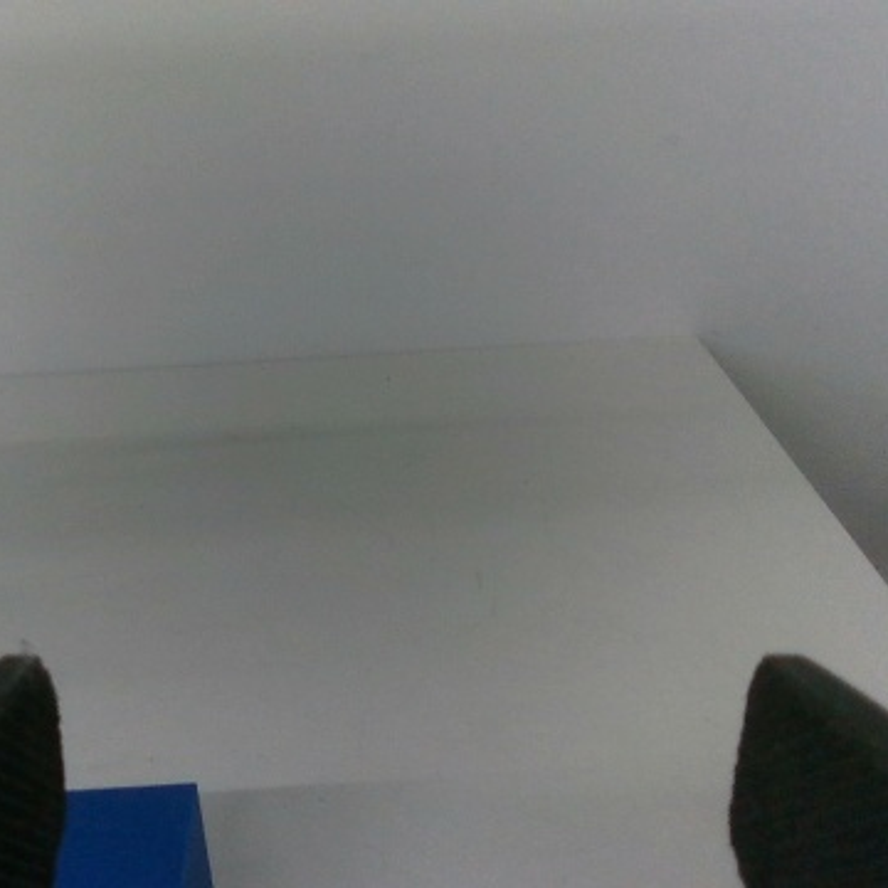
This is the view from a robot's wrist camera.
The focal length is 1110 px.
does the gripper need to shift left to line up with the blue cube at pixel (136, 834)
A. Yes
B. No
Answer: A
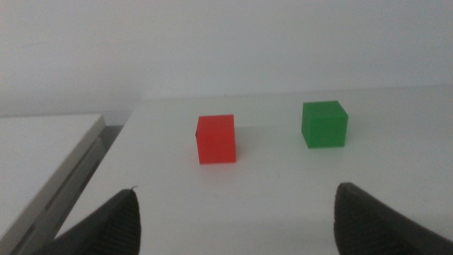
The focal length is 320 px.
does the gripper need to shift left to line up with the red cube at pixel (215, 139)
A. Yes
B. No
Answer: A
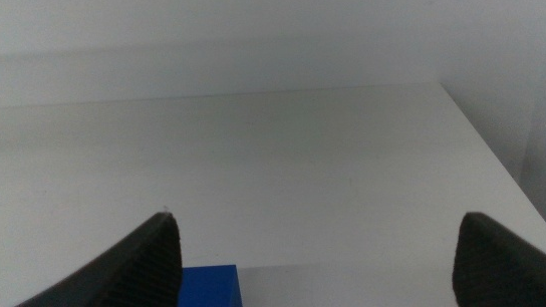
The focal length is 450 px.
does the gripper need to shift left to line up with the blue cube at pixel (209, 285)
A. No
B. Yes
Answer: B
